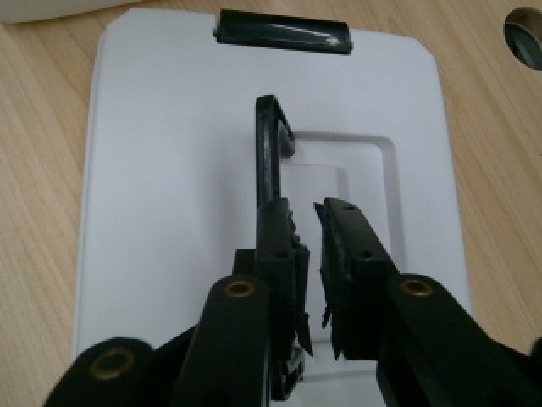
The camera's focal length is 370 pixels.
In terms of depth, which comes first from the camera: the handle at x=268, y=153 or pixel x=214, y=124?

the handle at x=268, y=153

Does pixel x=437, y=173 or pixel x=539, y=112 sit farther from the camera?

pixel x=539, y=112

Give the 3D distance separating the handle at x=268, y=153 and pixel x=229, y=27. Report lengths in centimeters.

9 centimetres

